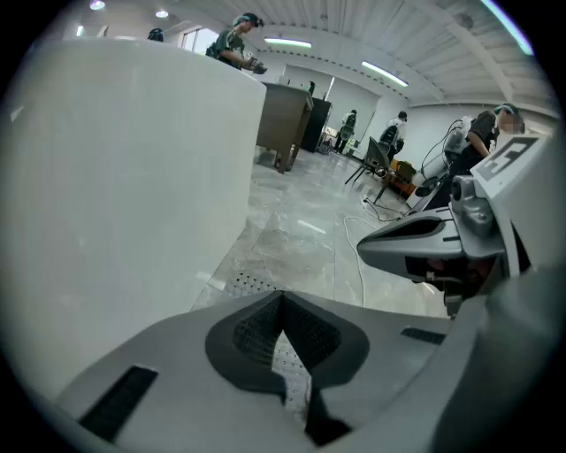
range to the spot at column 367, row 272:
0.643 metres
the spot at column 354, row 222 z-depth:
0.971 metres
camera depth of the spot at column 393, row 195:
2.134 metres
the spot at column 258, row 173 depth:
1.141 metres
the spot at column 191, row 281 distance from viewpoint:
0.324 metres
more remote of the spot at column 351, row 236 and the spot at column 393, row 271:
the spot at column 351, row 236
